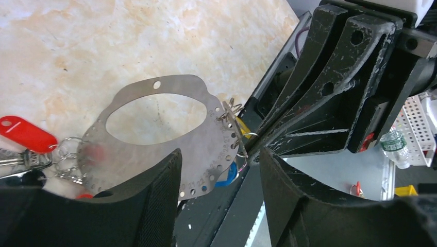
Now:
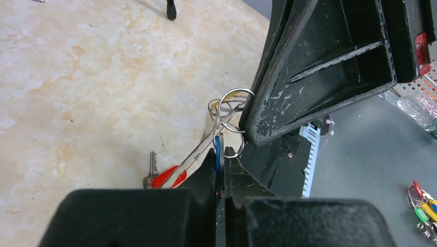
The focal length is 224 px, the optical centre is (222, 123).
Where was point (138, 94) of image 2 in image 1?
[140, 52]
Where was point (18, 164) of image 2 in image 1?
[2, 109]
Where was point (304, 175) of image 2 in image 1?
hidden
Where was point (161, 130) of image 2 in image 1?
[158, 98]
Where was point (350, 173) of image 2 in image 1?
[313, 167]
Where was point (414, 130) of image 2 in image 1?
hidden
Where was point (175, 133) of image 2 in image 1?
[172, 103]
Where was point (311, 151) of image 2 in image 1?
hidden
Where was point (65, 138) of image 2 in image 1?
[57, 88]
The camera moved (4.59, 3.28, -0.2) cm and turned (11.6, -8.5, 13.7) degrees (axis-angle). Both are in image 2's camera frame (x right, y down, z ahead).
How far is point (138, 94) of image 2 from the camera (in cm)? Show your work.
In image 1: (140, 52)
Lens distortion: small
With the camera's turn undone = (140, 52) rotated by (-11.6, 8.5, -13.7) degrees = (170, 117)
Shift in x = 170 - 138 = 32 px
Pixels from centre = 170 - 222 = -52 px
Depth = (focal length × move right - pixels from centre × move ahead) / shift = (224 × 4.59 - (-52) × (-0.2)) / 32 = (1028.16 - 10.4) / 32 = 1017.76 / 32 = 31.8 cm
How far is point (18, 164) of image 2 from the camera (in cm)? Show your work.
In image 1: (2, 109)
Lens distortion: small
With the camera's turn undone = (2, 109) rotated by (-11.6, 8.5, -13.7) degrees = (62, 197)
Shift in x = 62 - 18 = 44 px
Pixels from centre = 62 - 222 = -160 px
Depth = (focal length × move right - pixels from centre × move ahead) / shift = (224 × 4.59 - (-160) × (-0.2)) / 44 = (1028.16 - 32) / 44 = 996.16 / 44 = 22.6 cm
